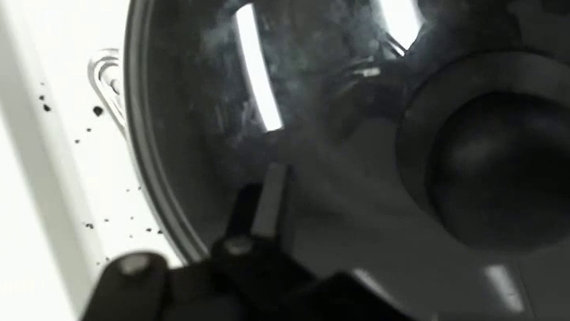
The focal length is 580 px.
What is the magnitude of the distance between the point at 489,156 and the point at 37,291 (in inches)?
14.54

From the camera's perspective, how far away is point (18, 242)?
1.356 feet

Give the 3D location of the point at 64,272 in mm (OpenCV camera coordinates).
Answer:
(-140, 70, 395)

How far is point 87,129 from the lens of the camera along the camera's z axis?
36.2 cm

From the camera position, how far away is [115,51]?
0.337 metres

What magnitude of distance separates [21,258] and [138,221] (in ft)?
0.317

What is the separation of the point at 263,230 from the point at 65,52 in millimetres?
262

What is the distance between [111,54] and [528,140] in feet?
0.841

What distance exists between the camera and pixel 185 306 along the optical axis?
112mm

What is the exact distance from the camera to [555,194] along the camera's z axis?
0.490 feet

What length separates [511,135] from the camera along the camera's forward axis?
147 mm

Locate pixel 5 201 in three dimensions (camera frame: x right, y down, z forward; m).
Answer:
(-0.180, 0.026, 0.401)

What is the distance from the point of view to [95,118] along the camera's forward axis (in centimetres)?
35.8

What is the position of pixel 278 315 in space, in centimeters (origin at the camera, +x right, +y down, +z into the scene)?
(-0.1, 2.5, 9.8)

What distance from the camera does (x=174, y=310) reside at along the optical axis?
0.109m

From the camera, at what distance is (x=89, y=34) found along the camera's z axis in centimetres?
33.7
